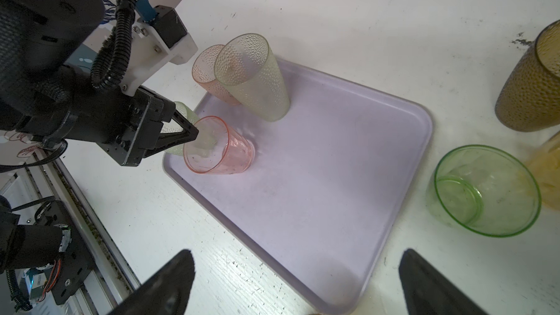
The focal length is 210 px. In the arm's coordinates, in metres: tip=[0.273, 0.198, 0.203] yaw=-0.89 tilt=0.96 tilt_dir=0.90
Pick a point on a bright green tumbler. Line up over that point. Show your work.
Bright green tumbler: pixel (484, 192)
Where the gripper would land: (341, 252)
Gap right in the picture ≈ 0.164 m
Gap up in the picture ≈ 0.054 m
Picture right, in the arm's axes = (cos(yaw), sin(yaw)) = (cos(-0.89), sin(-0.89)) = (0.629, -0.777)
Picture up, in the arm's axes = (-sin(yaw), cos(yaw)) = (0.777, 0.629)
Move = gap right × picture right + gap up × picture up = 0.164 × (0.629, -0.777) + 0.054 × (0.777, 0.629) = (0.145, -0.093) m
New position = tip + move = (0.273, 0.198) + (0.145, -0.093) = (0.418, 0.105) m
Length of the move = √(0.145² + (-0.093)²) = 0.172 m
Lined up already (within 0.02 m)? 0.172 ≥ 0.02, so no
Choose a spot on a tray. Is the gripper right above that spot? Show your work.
Tray: pixel (322, 166)
Where the gripper would land: (341, 252)
Gap right in the picture ≈ -0.016 m
Gap up in the picture ≈ 0.103 m
Picture right, in the arm's axes = (cos(yaw), sin(yaw)) = (cos(-0.89), sin(-0.89)) = (0.629, -0.777)
Picture up, in the arm's axes = (-sin(yaw), cos(yaw)) = (0.777, 0.629)
Move = gap right × picture right + gap up × picture up = -0.016 × (0.629, -0.777) + 0.103 × (0.777, 0.629) = (0.070, 0.077) m
New position = tip + move = (0.273, 0.198) + (0.070, 0.077) = (0.343, 0.275) m
Length of the move = √(0.070² + 0.077²) = 0.104 m
Lined up (within 0.02 m)? 0.104 ≥ 0.02, so no
